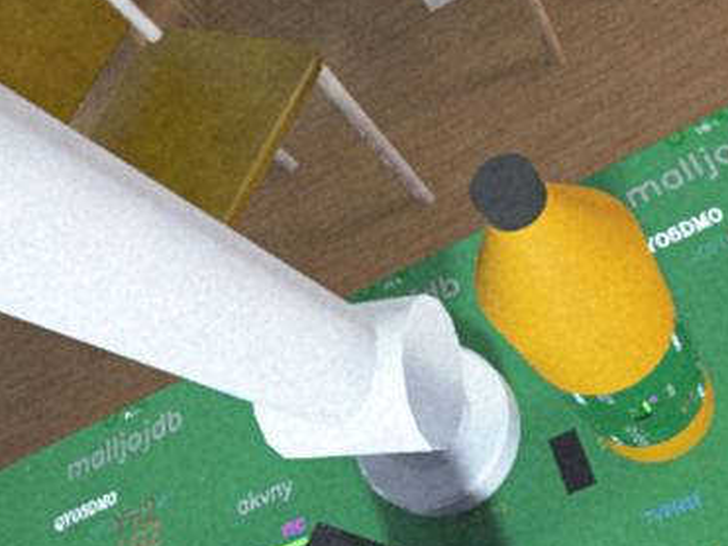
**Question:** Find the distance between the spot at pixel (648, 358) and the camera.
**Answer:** 429 mm

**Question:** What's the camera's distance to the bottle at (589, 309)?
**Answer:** 376 mm

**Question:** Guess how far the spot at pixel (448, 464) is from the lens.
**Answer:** 605 mm

